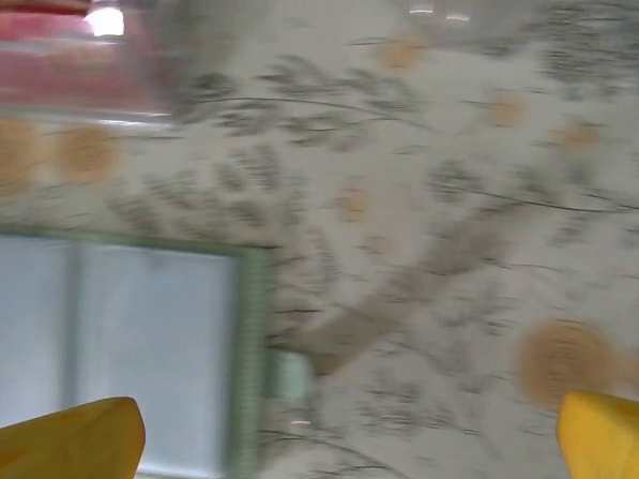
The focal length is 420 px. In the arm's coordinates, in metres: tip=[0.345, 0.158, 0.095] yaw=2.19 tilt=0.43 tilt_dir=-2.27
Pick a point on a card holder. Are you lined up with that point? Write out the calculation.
Card holder: pixel (140, 355)
Spot straight below the gripper: (370, 337)
Error right in the picture: about -0.099 m
Error up in the picture: about -0.008 m
Picture right, in the arm's axes = (cos(yaw), sin(yaw)) = (cos(2.19), sin(2.19)) = (-0.580, 0.814)
Picture up, in the arm's axes = (-sin(yaw), cos(yaw)) = (-0.814, -0.580)
Move = error right * picture right + error up * picture up = -0.099 * (-0.580, 0.814) + (-0.008) * (-0.814, -0.580) = (0.064, -0.076) m
New position = tip + move = (0.345, 0.158) + (0.064, -0.076) = (0.409, 0.082) m
Length of the move = sqrt(0.064^2 + (-0.076)^2) = 0.099 m
Lined up (within 0.02 m)? 0.099 >= 0.02, so no
